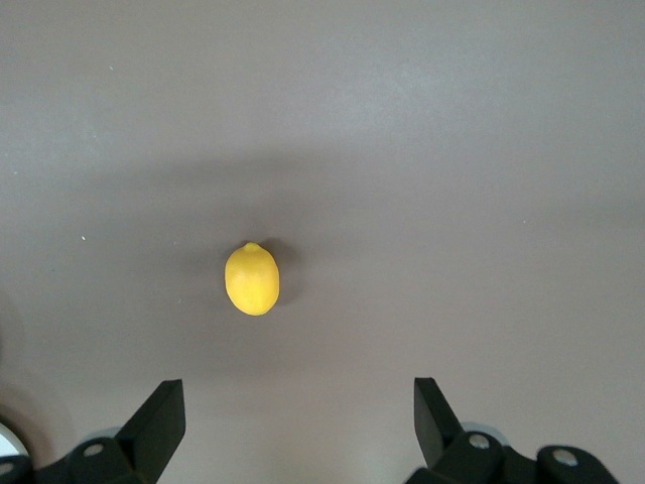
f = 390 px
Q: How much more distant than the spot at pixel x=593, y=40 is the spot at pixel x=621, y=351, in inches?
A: roughly 4.3 inches
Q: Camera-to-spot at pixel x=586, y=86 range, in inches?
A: roughly 17.6 inches
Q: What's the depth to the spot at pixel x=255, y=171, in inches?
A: roughly 18.9 inches
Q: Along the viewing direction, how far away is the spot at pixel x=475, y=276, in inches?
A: roughly 20.2 inches
